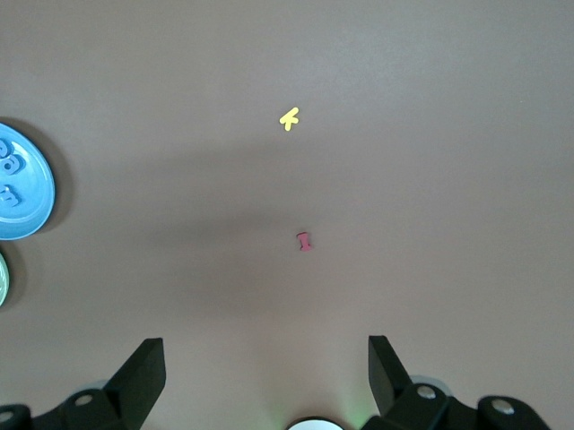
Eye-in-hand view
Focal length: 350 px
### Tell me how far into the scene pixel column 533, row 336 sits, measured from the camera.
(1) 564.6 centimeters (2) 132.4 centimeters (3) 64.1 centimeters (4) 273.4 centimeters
(3) 64.1 centimeters

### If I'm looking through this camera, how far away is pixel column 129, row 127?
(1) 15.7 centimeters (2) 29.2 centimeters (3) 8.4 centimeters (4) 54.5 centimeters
(4) 54.5 centimeters

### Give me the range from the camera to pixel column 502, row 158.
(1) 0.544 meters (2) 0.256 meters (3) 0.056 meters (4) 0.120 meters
(1) 0.544 meters

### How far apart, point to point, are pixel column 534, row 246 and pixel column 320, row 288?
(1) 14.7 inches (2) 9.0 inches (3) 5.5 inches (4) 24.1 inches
(1) 14.7 inches

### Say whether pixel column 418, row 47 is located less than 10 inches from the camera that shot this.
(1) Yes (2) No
(2) No

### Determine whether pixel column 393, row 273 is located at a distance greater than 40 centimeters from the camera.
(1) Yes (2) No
(1) Yes

